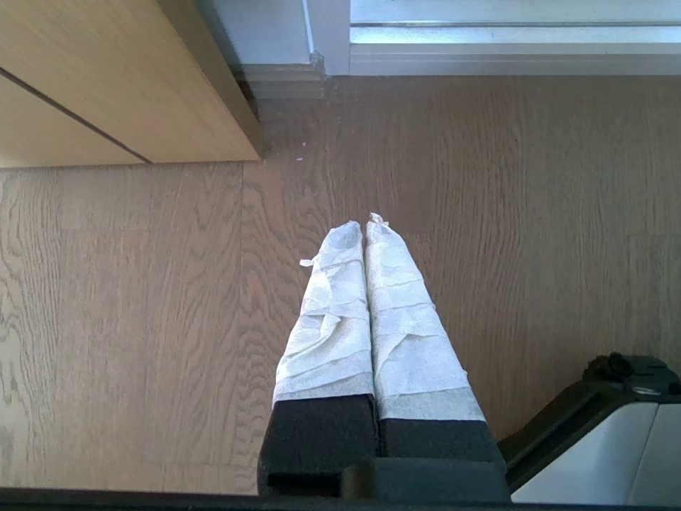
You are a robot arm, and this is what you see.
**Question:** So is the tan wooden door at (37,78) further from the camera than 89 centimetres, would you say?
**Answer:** No

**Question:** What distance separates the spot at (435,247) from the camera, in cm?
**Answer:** The scene depth at the spot at (435,247) is 63.9 centimetres.

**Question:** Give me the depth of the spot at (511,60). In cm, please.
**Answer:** From where the picture was taken, the spot at (511,60) is about 62.0 centimetres away.

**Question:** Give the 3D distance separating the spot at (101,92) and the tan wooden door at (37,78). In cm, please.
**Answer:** The distance of the spot at (101,92) from the tan wooden door at (37,78) is about 4.8 centimetres.

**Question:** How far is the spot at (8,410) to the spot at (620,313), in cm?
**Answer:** Between the spot at (8,410) and the spot at (620,313), the distance is 85.4 centimetres.

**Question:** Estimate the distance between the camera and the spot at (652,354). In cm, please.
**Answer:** Measured from the camera, the spot at (652,354) is 63.4 centimetres away.

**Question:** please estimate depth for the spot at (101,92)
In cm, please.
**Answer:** Relative to the camera, the spot at (101,92) sits at a depth of 39.3 centimetres.

